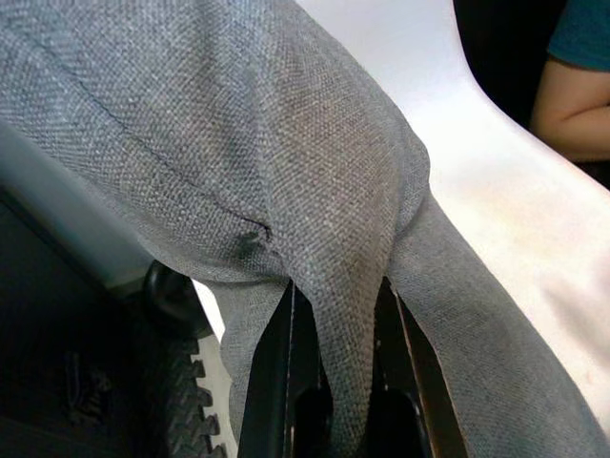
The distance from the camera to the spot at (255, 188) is 7.4 cm.
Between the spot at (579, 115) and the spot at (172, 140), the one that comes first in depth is the spot at (172, 140).
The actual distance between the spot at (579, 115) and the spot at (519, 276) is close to 28.5 cm.
